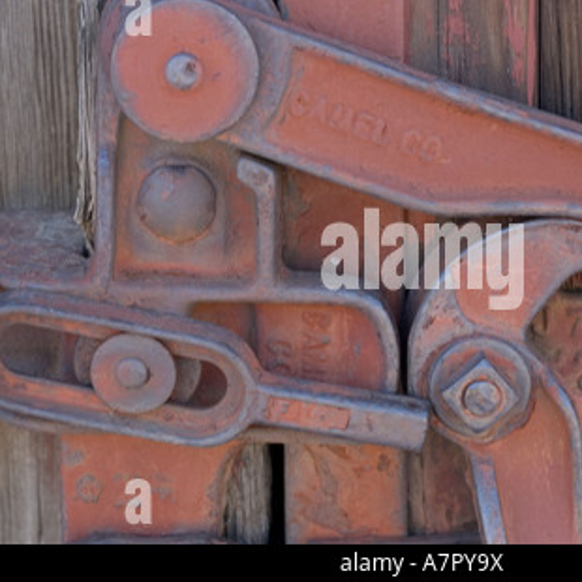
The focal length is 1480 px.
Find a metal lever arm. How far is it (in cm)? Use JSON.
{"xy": [430, 139], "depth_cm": 61.4}
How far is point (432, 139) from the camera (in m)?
0.61
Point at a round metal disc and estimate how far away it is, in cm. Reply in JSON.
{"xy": [207, 72], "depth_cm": 59.9}
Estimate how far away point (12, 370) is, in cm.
62.5
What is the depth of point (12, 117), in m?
0.66
